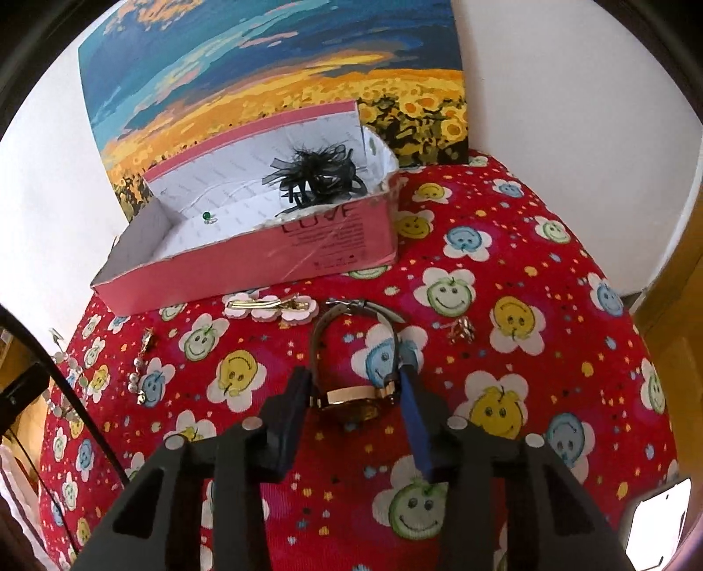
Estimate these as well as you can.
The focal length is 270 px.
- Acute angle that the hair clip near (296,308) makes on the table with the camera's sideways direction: 10°
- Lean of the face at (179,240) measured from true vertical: 89°
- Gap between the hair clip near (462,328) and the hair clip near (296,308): 7.0 cm
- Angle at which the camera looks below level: 46°
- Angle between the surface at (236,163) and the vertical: 5°
